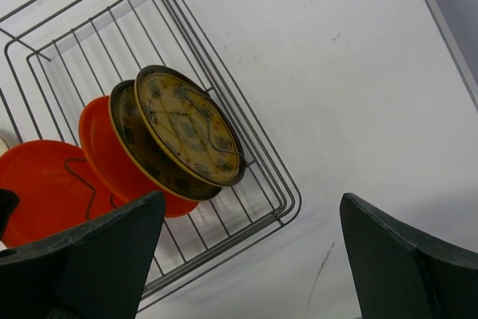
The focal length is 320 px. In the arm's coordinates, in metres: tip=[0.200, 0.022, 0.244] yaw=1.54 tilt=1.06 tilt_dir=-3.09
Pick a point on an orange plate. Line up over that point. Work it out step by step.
Orange plate: pixel (105, 154)
Going straight down, the gripper lands at: (288, 211)
Gap right in the image: about -0.153 m
Gap up in the image: about 0.047 m
Image right, in the arm's axes = (cos(yaw), sin(yaw)) = (cos(1.54), sin(1.54)) = (0.031, 1.000)
Image up, in the arm's axes = (-sin(yaw), cos(yaw)) = (-1.000, 0.031)
Move = gap right * image right + gap up * image up = -0.153 * (0.031, 1.000) + 0.047 * (-1.000, 0.031) = (-0.052, -0.152) m
Goal = tip + move = (0.200, 0.022) + (-0.052, -0.152) = (0.148, -0.130) m
Distance to move = sqrt((-0.052)^2 + (-0.152)^2) = 0.161 m
Lined up already (within 0.02 m)? 0.161 >= 0.02, so no
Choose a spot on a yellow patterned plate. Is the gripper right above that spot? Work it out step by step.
Yellow patterned plate: pixel (180, 114)
Going straight down, the gripper lands at: (288, 211)
Gap right in the image: about -0.103 m
Gap up in the image: about 0.097 m
Image right, in the arm's axes = (cos(yaw), sin(yaw)) = (cos(1.54), sin(1.54)) = (0.031, 1.000)
Image up, in the arm's axes = (-sin(yaw), cos(yaw)) = (-1.000, 0.031)
Move = gap right * image right + gap up * image up = -0.103 * (0.031, 1.000) + 0.097 * (-1.000, 0.031) = (-0.100, -0.100) m
Goal = tip + move = (0.200, 0.022) + (-0.100, -0.100) = (0.100, -0.078) m
Distance to move = sqrt((-0.100)^2 + (-0.100)^2) = 0.141 m
Lined up (within 0.02 m)? 0.141 >= 0.02, so no
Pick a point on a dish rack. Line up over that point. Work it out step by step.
Dish rack: pixel (132, 21)
Going straight down, the gripper lands at: (288, 211)
Gap right in the image: about -0.219 m
Gap up in the image: about 0.268 m
Image right, in the arm's axes = (cos(yaw), sin(yaw)) = (cos(1.54), sin(1.54)) = (0.031, 1.000)
Image up, in the arm's axes = (-sin(yaw), cos(yaw)) = (-1.000, 0.031)
Move = gap right * image right + gap up * image up = -0.219 * (0.031, 1.000) + 0.268 * (-1.000, 0.031) = (-0.275, -0.211) m
Goal = tip + move = (0.200, 0.022) + (-0.275, -0.211) = (-0.075, -0.189) m
Distance to move = sqrt((-0.275)^2 + (-0.211)^2) = 0.347 m
Lined up already (within 0.02 m)? 0.347 >= 0.02, so no
